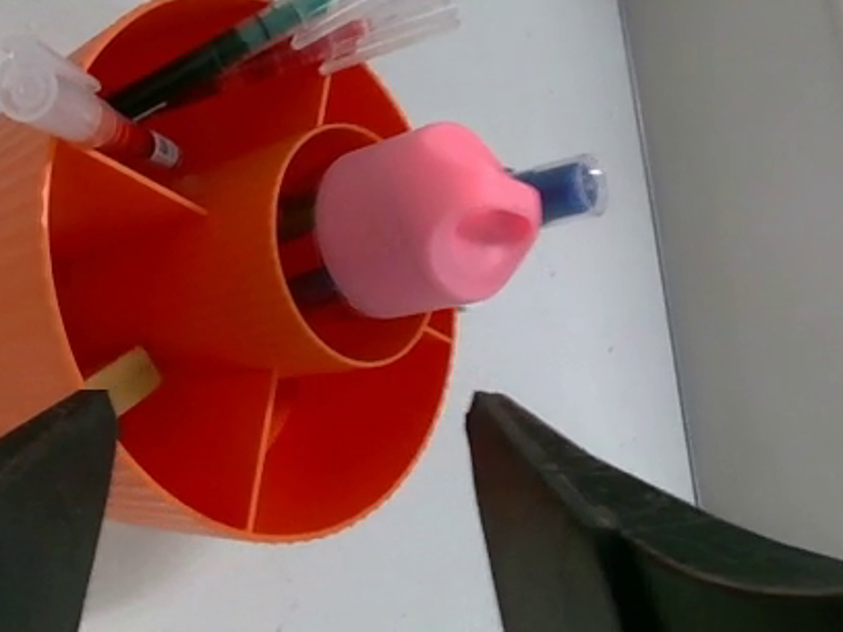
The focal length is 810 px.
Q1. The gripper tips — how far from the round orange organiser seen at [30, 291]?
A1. 6.3 cm

